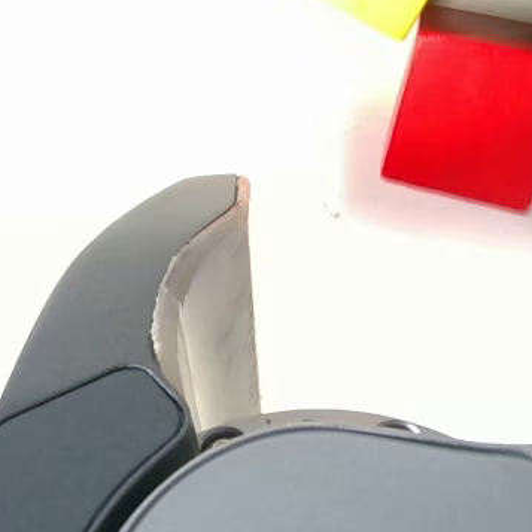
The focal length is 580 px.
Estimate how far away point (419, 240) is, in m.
0.209
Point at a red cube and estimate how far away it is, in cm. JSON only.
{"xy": [492, 88], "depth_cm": 14.0}
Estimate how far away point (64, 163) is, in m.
0.237
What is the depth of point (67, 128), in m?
0.228
